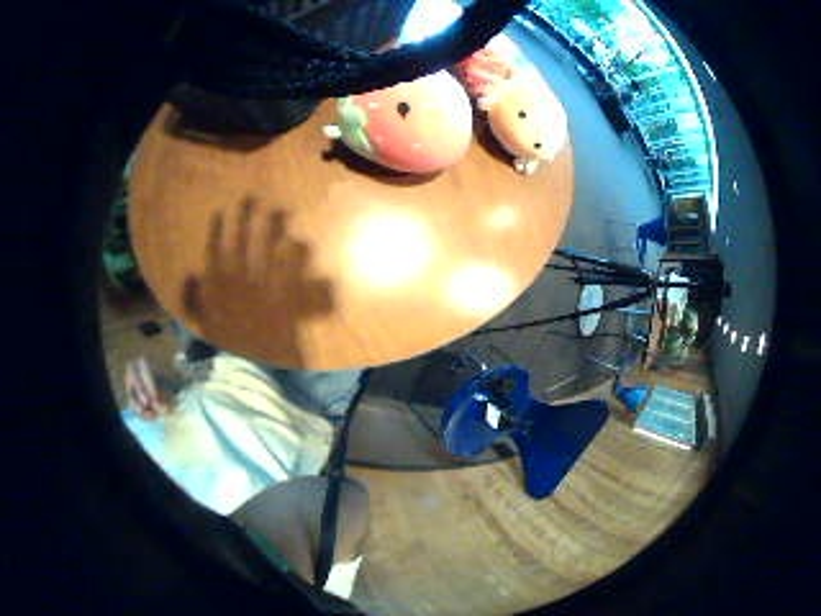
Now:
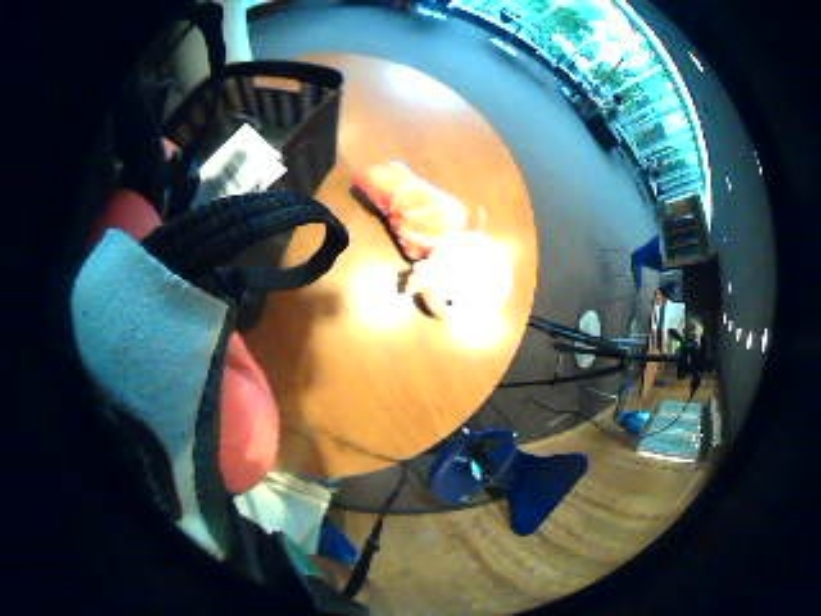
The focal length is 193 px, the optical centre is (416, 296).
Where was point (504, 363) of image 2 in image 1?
[552, 233]
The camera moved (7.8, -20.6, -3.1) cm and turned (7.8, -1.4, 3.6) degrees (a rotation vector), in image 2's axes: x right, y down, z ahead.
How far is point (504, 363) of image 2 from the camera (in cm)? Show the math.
In image 1: (552, 233)
Lens distortion: too large to triangulate
Depth ≈ 32.2 cm
